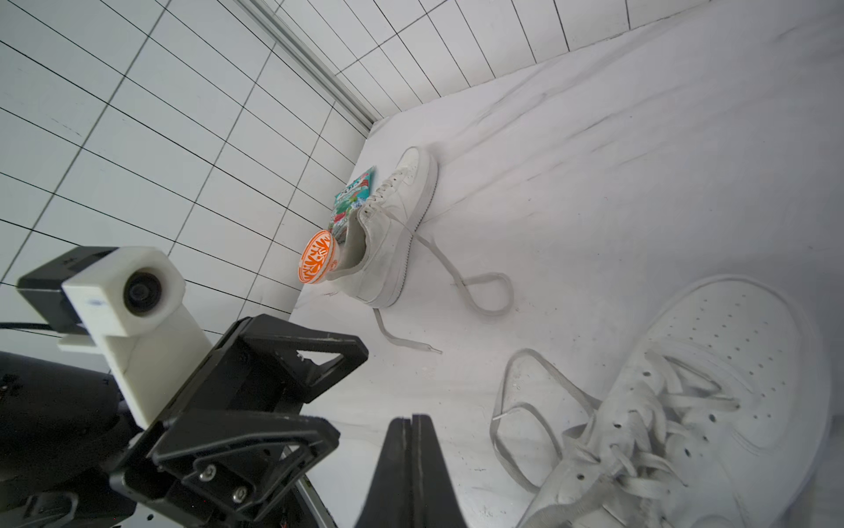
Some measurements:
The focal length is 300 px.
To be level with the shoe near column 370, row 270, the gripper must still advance 0.330 m.
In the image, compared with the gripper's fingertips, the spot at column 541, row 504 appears lower.
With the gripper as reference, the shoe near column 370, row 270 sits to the left.
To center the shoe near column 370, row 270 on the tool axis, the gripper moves 0.062 m to the left and 0.118 m down.
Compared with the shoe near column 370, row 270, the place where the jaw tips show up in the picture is lower.
